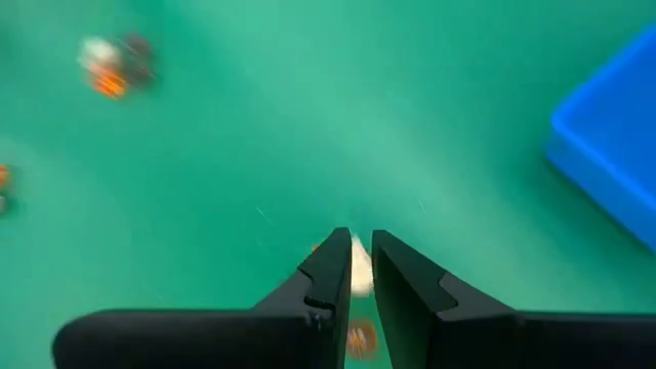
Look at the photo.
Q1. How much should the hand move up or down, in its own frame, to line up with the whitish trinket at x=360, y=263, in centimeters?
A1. down by 6.5

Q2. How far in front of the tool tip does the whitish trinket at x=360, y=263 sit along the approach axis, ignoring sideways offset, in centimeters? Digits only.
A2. 8.4

